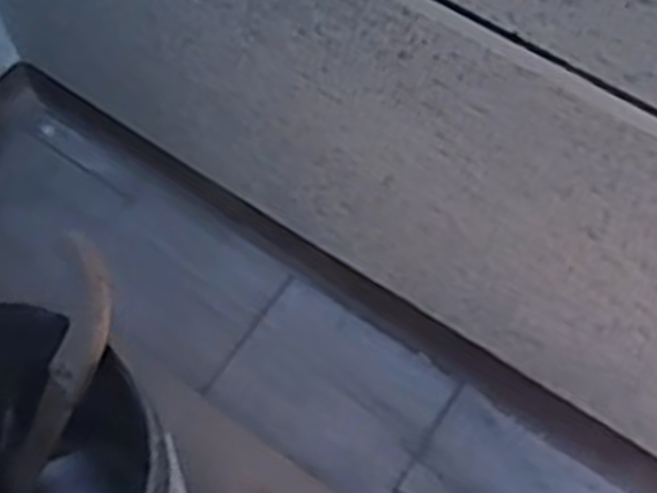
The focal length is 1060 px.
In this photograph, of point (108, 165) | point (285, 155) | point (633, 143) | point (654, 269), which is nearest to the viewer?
point (633, 143)

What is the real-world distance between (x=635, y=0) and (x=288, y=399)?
2.570 ft

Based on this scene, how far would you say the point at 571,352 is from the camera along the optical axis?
113.3 cm

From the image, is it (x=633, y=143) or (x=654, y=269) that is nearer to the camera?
(x=633, y=143)

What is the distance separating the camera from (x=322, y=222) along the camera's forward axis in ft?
4.110

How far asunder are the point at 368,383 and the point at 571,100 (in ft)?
2.121

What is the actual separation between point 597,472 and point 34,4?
2.926 feet

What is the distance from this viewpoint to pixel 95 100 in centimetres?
137.6

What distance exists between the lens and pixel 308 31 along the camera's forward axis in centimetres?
94.1

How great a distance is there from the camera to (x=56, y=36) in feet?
4.245

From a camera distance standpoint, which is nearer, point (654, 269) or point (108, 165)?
point (654, 269)

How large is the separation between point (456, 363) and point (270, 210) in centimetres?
30.2

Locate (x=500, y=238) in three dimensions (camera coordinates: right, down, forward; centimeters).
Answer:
(16.2, -0.8, 102.2)

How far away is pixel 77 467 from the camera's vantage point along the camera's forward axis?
1145mm

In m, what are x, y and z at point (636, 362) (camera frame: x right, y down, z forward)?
(0.300, 0.112, 1.063)

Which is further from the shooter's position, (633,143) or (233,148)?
(233,148)

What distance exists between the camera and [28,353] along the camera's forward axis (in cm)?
99.1

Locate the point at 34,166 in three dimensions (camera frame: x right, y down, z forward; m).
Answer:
(-0.420, -0.114, 1.490)

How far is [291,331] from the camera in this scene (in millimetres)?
1382

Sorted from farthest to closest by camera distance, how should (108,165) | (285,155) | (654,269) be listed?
1. (108,165)
2. (285,155)
3. (654,269)

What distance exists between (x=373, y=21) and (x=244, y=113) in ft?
1.003

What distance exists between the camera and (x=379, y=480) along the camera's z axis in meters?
1.308

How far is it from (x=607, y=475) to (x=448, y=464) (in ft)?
0.626
